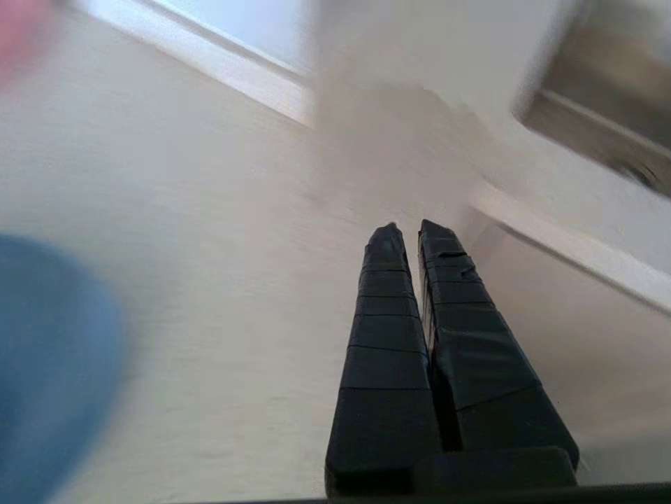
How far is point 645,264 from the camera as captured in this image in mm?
397

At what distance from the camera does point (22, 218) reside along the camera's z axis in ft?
1.190

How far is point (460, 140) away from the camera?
0.438 m

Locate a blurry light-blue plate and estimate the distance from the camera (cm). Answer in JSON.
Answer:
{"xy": [9, 364], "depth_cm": 31.3}

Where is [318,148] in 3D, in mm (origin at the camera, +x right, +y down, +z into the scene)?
(-15, -94, 420)

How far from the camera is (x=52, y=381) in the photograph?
31.3cm

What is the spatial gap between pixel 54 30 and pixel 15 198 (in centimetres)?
18.9

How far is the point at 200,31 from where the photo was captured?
43.3 centimetres

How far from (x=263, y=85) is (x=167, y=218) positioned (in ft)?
0.510

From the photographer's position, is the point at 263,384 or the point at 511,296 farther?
the point at 511,296

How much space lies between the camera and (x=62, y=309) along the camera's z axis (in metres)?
0.334

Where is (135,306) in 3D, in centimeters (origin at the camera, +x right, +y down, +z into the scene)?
(-14.4, 4.0, 34.1)

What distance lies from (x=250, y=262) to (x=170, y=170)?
0.365ft

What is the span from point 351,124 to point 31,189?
0.268m

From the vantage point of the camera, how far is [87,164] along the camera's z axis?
1.283 feet

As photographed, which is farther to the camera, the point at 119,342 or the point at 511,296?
the point at 511,296

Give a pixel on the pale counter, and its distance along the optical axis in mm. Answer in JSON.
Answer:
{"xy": [225, 293], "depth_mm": 350}

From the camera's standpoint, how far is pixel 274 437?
0.307m
